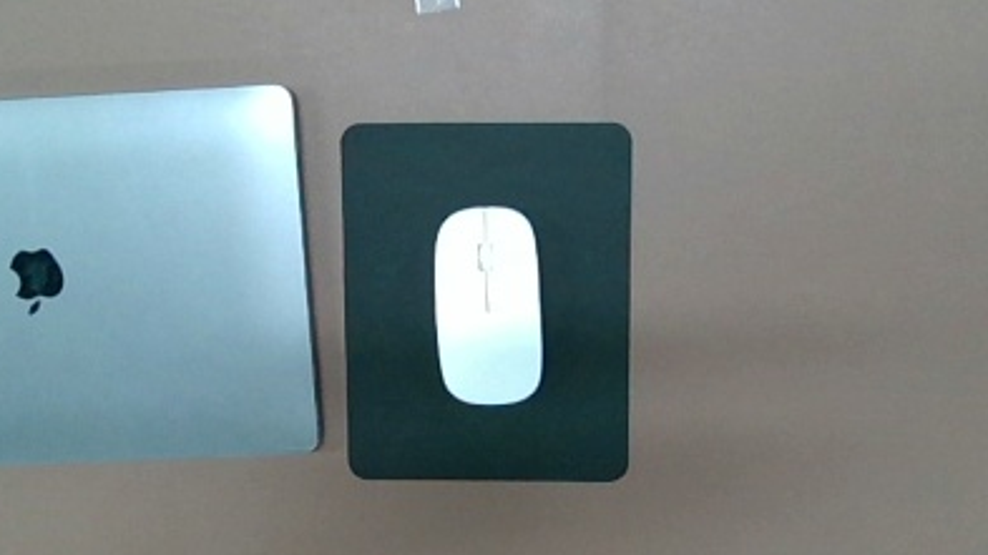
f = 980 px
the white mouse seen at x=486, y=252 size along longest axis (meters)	0.110
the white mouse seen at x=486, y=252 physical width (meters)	0.056
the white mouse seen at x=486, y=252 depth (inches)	20.9
